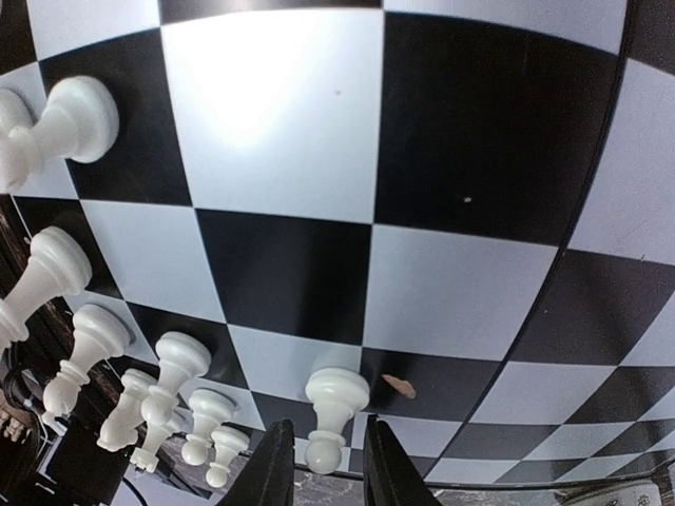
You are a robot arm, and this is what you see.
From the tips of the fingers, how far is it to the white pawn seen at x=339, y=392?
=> approx 2.4 centimetres
